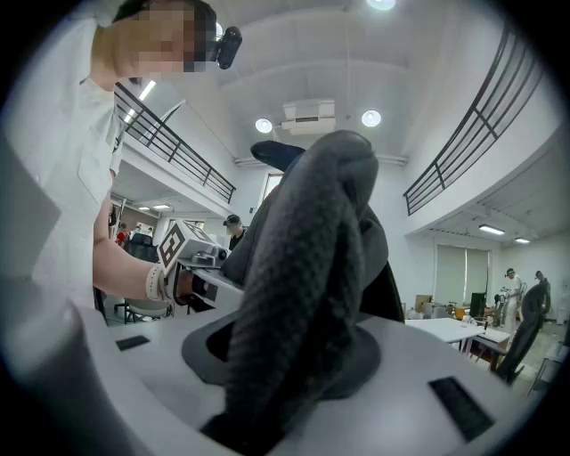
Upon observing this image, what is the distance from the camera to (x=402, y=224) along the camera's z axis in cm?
317.7

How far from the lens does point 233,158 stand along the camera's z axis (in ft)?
16.107

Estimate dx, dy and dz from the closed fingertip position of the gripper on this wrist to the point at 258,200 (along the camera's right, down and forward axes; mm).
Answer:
(-913, -1083, 4523)

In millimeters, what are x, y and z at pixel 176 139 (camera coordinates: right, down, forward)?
(-2822, -2371, 2526)

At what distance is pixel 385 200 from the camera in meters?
3.496

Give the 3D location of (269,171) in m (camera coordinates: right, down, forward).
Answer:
(-0.592, -2.270, 4.925)

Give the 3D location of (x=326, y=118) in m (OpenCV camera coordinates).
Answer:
(1.190, -3.195, 3.068)

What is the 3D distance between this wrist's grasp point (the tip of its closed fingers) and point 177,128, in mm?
4719

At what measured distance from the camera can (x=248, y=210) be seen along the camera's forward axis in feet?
15.228

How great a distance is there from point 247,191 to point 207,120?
2.860 meters

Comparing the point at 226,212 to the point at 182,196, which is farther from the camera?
the point at 226,212

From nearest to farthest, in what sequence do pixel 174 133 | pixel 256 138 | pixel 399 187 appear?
pixel 174 133 < pixel 399 187 < pixel 256 138

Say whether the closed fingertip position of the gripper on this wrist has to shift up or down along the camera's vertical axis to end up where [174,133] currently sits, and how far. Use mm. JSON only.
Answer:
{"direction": "up", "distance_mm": 2556}

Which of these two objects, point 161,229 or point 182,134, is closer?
point 182,134

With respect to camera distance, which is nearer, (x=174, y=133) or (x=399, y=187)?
(x=174, y=133)

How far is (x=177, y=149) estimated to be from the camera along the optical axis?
8.835 ft

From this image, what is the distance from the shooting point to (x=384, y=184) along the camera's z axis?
11.841 ft

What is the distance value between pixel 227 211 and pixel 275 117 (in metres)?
3.819

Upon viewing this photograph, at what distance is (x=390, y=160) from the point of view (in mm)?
3435

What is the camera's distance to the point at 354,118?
3248 millimetres

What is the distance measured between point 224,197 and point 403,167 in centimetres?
657.3

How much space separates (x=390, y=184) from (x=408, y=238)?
5.835 ft

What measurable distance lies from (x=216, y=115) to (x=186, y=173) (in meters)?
2.334

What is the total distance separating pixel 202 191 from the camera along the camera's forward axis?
11.382 feet

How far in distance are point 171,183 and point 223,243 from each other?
256.7cm

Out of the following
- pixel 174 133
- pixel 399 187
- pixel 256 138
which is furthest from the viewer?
pixel 256 138

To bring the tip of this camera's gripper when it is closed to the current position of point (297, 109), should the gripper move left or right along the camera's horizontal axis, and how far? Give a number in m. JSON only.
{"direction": "right", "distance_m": 0.381}
